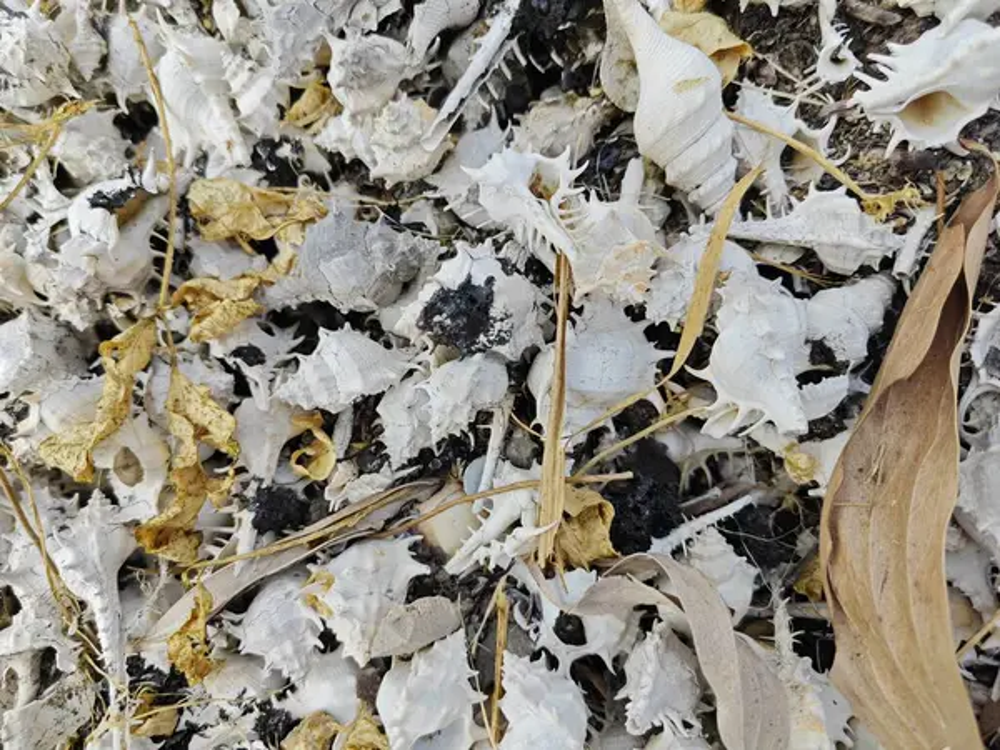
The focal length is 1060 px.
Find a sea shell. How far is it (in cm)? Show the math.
Location: (825, 230)
Edges: (734, 222), (904, 240)
Span in the image = √((904 - 734)² + (240 - 222)²) = 171 px
Actual span ≈ 6.2 cm
Depth = focal length × actual span / span in the image = 1060 × 6.2 / 171 = 38.4 cm
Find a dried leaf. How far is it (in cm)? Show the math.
Location: (710, 272)
Edges: (670, 377), (757, 165)
Span in the image = √((757 - 670)² + (377 - 165)²) = 229 px
Actual span ≈ 8.2 cm
Depth = focal length × actual span / span in the image = 1060 × 8.2 / 229 = 38.0 cm
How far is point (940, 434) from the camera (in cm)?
36.7
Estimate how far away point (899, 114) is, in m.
0.381
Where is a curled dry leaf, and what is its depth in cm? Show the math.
Location: (189, 469)
Edges: (174, 559), (205, 387)
Span in the image = √((205 - 174)² + (559 - 387)²) = 175 px
Actual span ≈ 6.9 cm
Depth = focal length × actual span / span in the image = 1060 × 6.9 / 175 = 41.8 cm
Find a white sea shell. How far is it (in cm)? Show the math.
Location: (99, 580)
Edges: (94, 492), (119, 715)
Span in the image = √((119 - 94)² + (715 - 492)²) = 224 px
Actual span ≈ 8.8 cm
Depth = focal length × actual span / span in the image = 1060 × 8.8 / 224 = 41.6 cm
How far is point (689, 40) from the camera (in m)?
0.398
